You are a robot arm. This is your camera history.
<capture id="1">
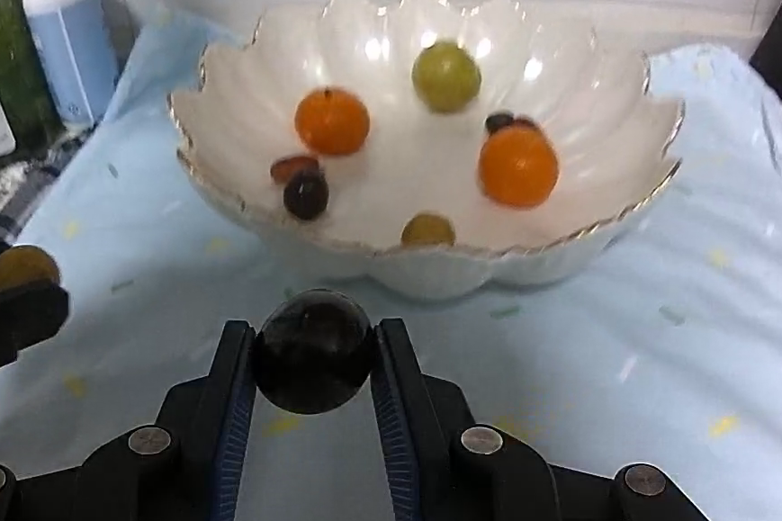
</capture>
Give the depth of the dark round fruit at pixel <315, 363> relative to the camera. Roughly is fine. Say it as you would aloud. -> Eleven centimetres.
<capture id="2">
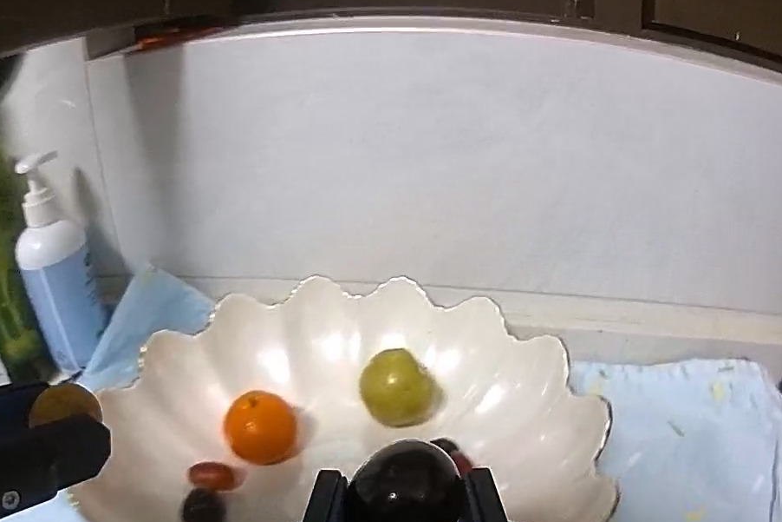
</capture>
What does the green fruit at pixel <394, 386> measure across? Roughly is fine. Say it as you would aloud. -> Five centimetres.
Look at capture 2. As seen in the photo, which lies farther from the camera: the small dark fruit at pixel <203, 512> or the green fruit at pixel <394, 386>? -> The green fruit.
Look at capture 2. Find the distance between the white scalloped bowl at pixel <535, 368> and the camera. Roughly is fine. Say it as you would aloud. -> Thirty-two centimetres.
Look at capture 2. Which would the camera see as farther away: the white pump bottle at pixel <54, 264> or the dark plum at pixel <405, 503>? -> The white pump bottle.
